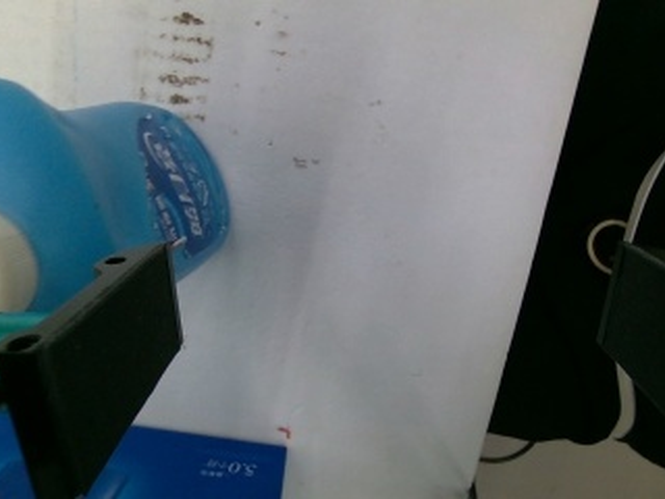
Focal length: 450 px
> What is the depth value of the bottle at (65, 188)?
Approximately 0.125 m
> I need to know which of the spot at (67, 80) and the spot at (9, 248) is farther from the camera.
The spot at (67, 80)
> 0.2 m: is the spot at (312, 248) farther than that from the camera?
Yes
